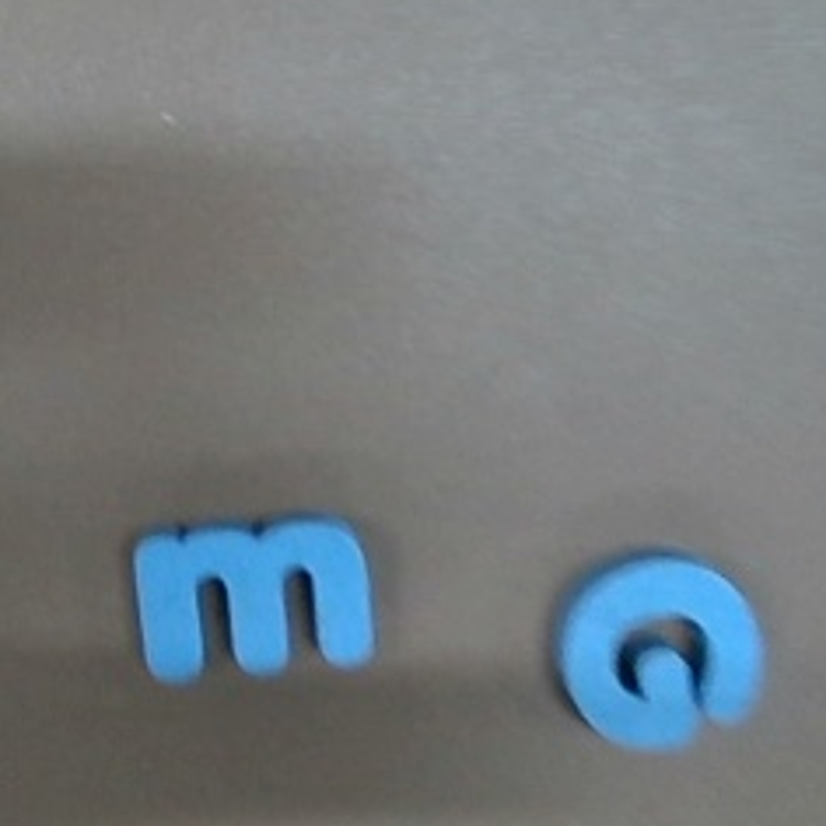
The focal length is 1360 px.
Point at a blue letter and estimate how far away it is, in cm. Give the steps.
Location: (253, 561)
Opposite edges: (137, 608), (367, 589)
Apparent size = √((367 - 137)² + (608 - 589)²) = 231 px
Physical size ≈ 3.7 cm
Distance from the camera = focal length × physical size / apparent size = 1360 × 3.7 / 231 = 21.8 cm
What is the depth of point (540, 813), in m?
0.228
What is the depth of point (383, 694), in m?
0.224
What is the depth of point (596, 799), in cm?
22.8
